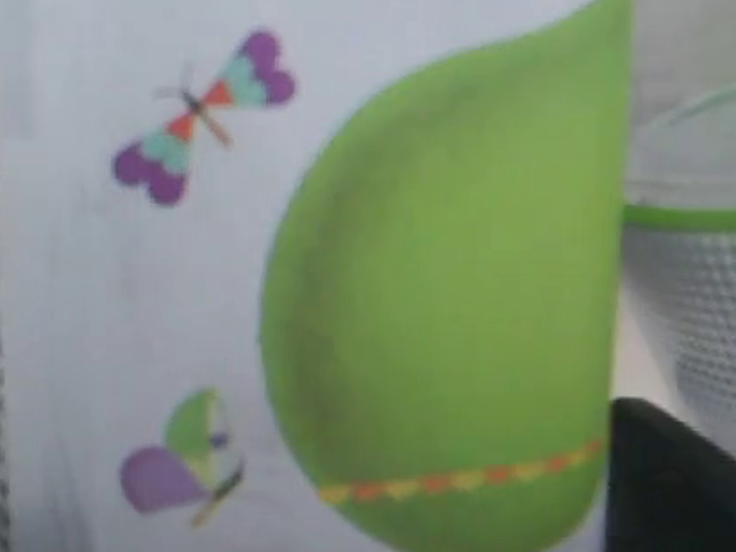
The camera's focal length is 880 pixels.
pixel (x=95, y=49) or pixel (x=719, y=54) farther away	pixel (x=719, y=54)
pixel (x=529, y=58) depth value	70 mm
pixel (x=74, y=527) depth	74 mm
